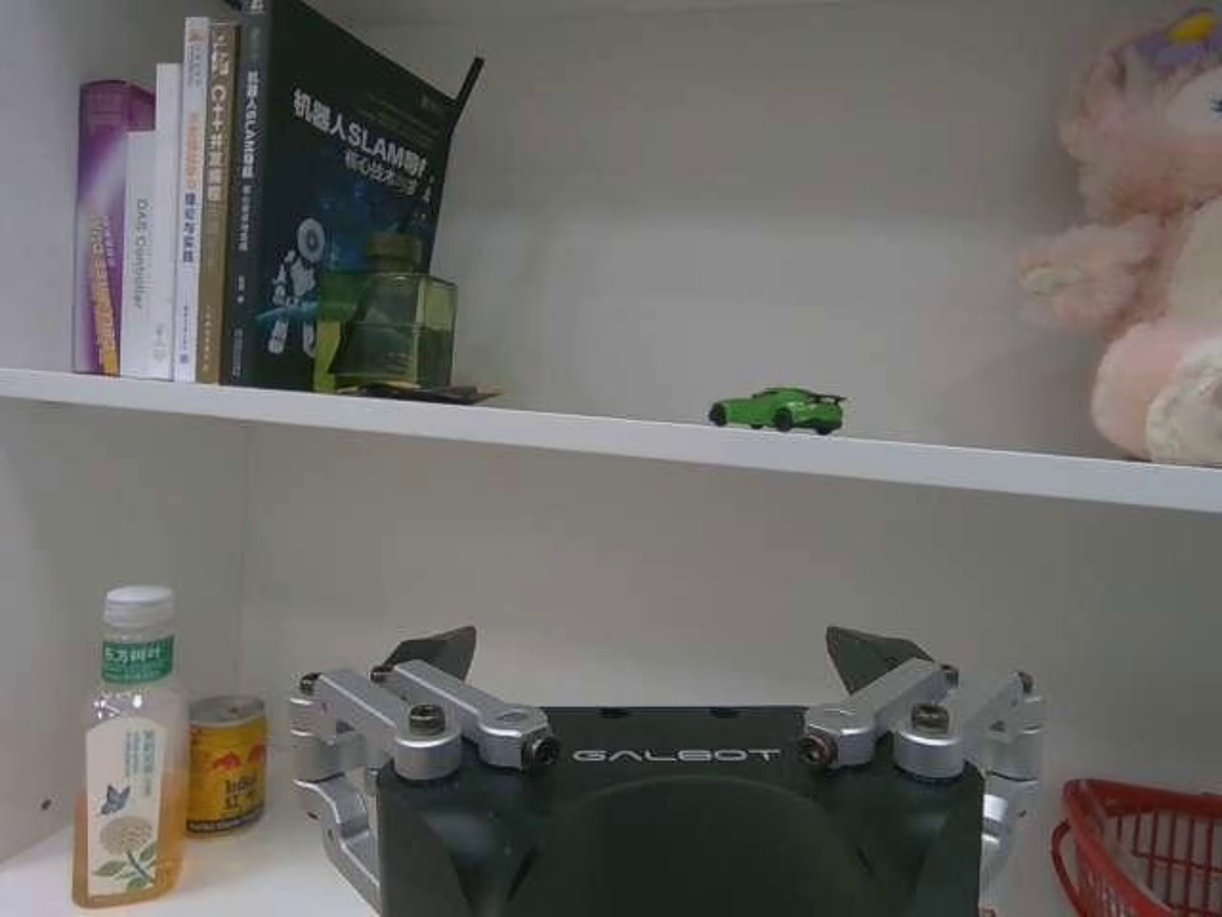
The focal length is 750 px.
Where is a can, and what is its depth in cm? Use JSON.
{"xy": [226, 725], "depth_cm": 56.4}
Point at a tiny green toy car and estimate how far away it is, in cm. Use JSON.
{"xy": [787, 409], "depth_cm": 40.4}
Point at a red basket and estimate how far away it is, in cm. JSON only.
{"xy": [1148, 845], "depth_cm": 52.0}
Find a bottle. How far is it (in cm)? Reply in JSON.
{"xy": [128, 841], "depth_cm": 48.4}
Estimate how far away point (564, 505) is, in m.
0.633
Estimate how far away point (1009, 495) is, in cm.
54.5
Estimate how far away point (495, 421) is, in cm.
38.9
